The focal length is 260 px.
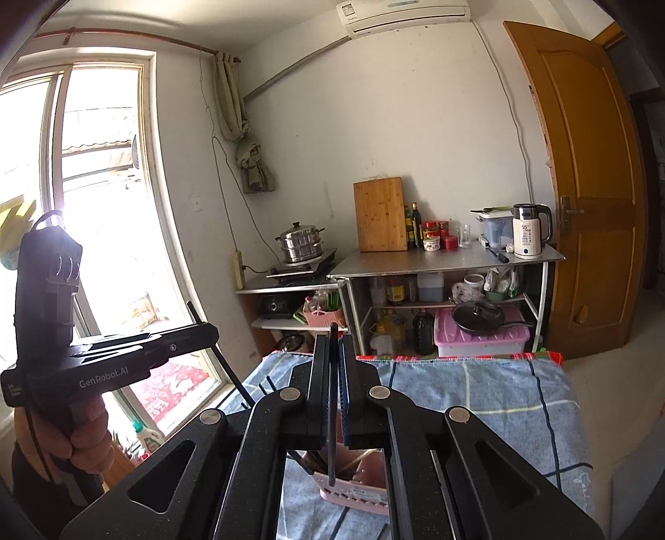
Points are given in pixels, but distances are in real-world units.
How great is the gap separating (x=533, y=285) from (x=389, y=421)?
5.075 feet

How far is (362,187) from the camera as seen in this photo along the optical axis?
1508mm

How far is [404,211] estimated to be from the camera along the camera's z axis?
1.429m

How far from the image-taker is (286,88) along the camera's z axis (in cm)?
144.2

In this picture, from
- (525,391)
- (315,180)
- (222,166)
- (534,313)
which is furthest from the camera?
(315,180)

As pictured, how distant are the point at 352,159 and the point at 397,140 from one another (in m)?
0.313

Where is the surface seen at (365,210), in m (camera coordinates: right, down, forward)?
(0.212, -0.424, 1.534)

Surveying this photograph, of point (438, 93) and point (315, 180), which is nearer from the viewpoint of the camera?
point (438, 93)

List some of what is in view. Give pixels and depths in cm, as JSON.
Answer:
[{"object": "pale stick", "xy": [359, 457], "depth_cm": 26.9}]

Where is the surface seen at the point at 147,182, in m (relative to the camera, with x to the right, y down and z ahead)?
(-1.026, -0.539, 1.089)

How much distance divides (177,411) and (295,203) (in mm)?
1717

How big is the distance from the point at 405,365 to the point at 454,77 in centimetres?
160.7

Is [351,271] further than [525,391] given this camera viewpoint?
Yes

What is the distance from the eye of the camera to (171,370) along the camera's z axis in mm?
1927

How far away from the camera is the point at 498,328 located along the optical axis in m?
1.058

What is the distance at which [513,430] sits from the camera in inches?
11.75

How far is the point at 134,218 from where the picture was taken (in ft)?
8.789

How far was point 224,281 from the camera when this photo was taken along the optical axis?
1.473 meters
